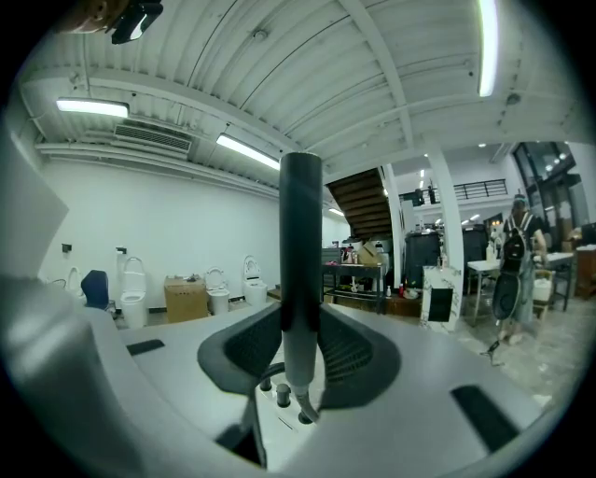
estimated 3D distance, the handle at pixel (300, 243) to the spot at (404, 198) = 8.40 m
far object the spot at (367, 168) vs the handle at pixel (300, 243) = the spot at (367, 168)
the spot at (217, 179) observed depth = 2.35 m
